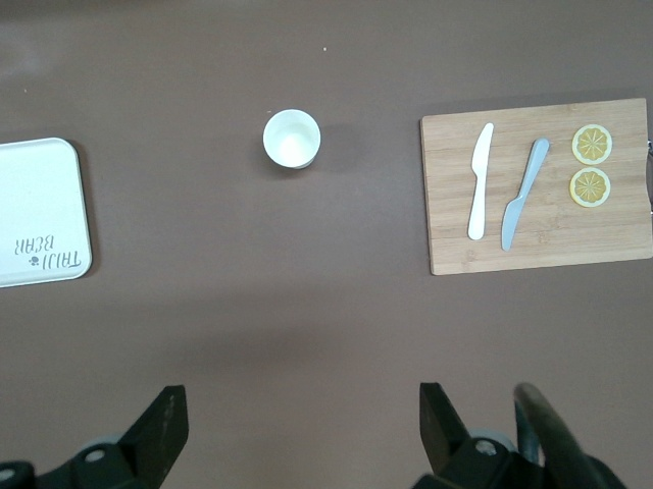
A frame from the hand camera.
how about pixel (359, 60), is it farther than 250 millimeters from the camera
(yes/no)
yes

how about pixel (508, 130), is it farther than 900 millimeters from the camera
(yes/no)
no

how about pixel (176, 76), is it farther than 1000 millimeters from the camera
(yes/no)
no

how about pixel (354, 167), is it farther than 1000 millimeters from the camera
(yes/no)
no

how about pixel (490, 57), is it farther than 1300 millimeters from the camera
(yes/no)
no

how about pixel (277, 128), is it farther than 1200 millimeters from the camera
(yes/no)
no

